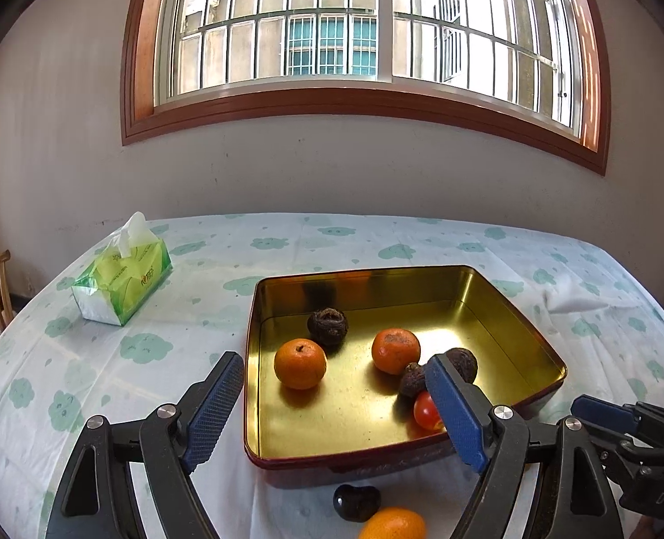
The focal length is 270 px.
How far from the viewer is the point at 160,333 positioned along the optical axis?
250mm

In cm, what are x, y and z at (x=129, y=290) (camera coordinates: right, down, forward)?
(-24.2, 2.2, 26.2)

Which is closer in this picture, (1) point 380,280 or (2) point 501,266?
(1) point 380,280

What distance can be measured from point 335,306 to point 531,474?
24.8 cm

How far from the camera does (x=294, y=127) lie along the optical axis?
1.947 ft

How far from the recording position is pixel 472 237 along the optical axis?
49.5cm

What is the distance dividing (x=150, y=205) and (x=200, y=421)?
2.788 feet

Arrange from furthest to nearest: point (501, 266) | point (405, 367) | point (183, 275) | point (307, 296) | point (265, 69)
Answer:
point (265, 69) > point (501, 266) > point (183, 275) > point (307, 296) > point (405, 367)

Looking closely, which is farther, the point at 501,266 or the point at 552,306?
the point at 501,266

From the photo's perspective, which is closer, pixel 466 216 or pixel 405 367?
pixel 405 367

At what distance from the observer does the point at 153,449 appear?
0.161 feet

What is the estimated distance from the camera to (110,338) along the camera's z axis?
23.2 cm

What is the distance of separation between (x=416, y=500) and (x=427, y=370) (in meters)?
0.102

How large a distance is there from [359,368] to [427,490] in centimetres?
12.1

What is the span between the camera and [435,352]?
23.9cm

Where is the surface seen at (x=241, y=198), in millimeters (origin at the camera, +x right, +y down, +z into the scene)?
(-239, -190, 681)

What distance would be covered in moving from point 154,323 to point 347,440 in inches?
9.54

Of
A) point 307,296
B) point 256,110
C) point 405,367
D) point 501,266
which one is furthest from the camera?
point 256,110

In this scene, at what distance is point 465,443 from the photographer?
66 millimetres

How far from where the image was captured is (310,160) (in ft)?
2.069

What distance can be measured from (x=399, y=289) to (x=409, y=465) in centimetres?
18.5

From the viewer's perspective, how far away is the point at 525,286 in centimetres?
32.6

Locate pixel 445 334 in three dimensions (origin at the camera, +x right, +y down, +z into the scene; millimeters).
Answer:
(117, 66, 261)
